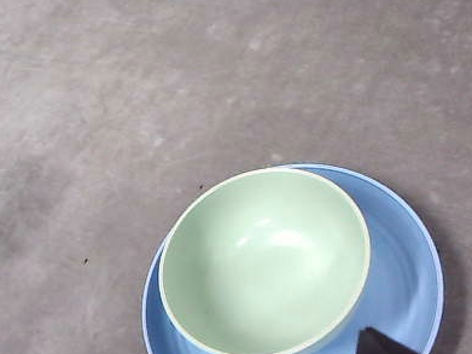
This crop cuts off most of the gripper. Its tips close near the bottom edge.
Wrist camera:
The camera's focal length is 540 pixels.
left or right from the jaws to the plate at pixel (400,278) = right
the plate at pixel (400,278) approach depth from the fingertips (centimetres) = 20.8
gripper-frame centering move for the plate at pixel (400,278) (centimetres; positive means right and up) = 15.6, -9.2
